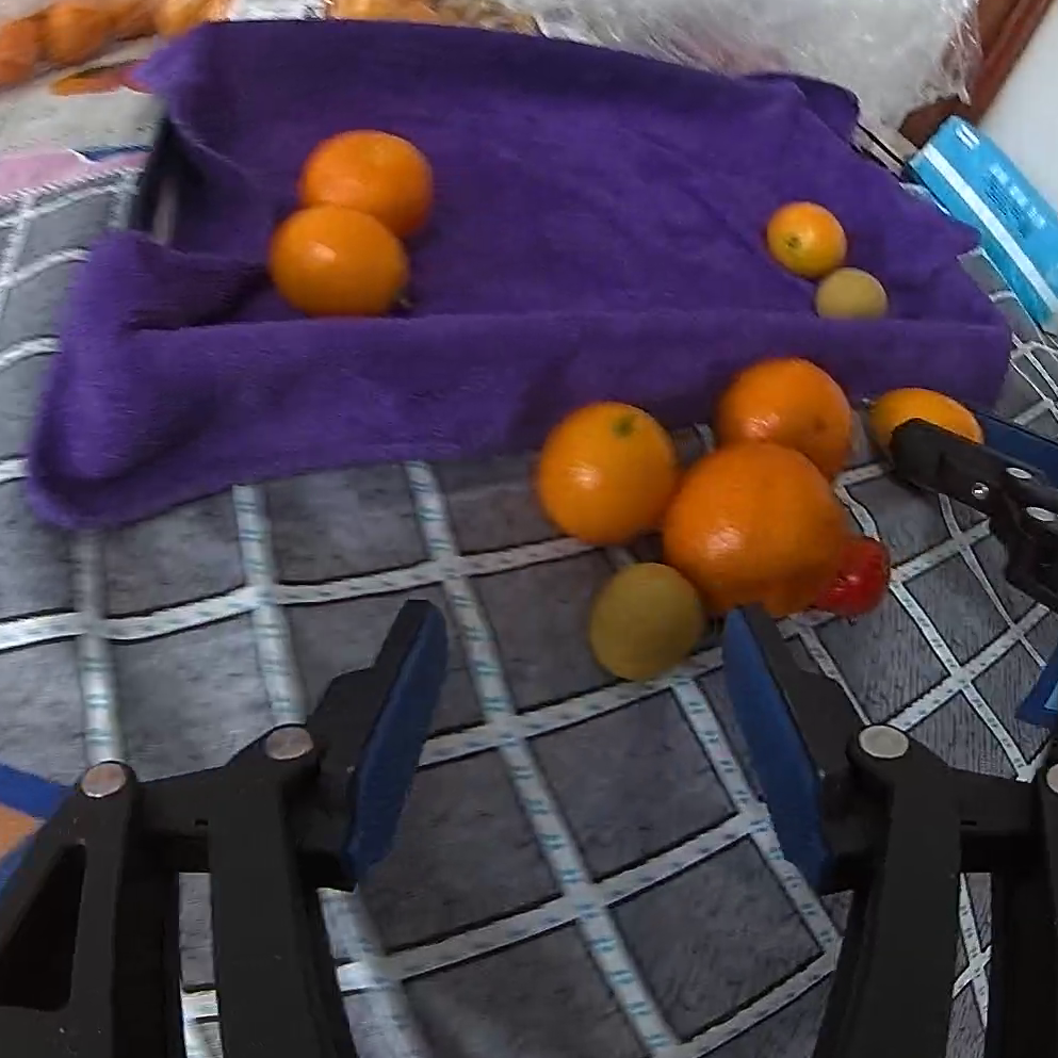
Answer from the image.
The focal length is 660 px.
Let's figure out how wide the small yellow-green fruit near <649, 621> is. About 1 inch
Between the small red fruit near <858, 574> and the small yellow-green fruit near <649, 621>, which is at greater depth? The small red fruit
Who is nearer to the camera, the purple towel or the grey checked blanket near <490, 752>? The grey checked blanket
How far is the small yellow-green fruit near <649, 621> located from the purple towel near <553, 210>? About 6 inches
